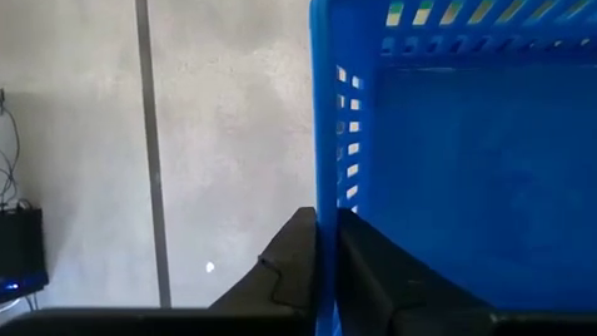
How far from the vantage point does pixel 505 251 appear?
0.553 ft

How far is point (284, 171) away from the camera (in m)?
1.432

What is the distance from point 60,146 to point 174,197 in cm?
85.8

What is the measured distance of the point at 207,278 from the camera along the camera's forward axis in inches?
66.39

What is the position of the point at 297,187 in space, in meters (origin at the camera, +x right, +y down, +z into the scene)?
(-0.005, 0.067, 1.415)

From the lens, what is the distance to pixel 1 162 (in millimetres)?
2405

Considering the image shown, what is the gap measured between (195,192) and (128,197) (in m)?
0.438

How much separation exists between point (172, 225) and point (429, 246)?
171.0cm

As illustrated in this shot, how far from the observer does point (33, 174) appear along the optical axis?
228.0 centimetres

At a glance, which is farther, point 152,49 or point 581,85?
point 152,49

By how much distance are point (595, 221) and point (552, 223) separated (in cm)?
1.6

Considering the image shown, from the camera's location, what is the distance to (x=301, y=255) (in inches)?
3.01

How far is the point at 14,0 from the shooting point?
7.215 feet

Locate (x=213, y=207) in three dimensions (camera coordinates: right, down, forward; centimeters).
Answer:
(-34.1, 15.7, 162.3)

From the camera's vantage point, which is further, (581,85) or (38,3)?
(38,3)

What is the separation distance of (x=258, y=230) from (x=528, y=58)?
1.409 m

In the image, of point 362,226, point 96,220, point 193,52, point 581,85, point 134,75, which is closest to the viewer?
point 362,226

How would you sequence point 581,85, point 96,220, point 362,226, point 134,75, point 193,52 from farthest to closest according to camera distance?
point 96,220 > point 134,75 > point 193,52 > point 581,85 > point 362,226

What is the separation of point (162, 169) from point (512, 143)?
1.728 m

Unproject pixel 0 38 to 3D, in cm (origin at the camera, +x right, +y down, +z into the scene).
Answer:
(-174.5, -75.8, 231.1)

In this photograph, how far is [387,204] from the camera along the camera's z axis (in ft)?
0.572

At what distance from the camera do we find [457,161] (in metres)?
0.168

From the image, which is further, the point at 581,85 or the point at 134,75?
the point at 134,75
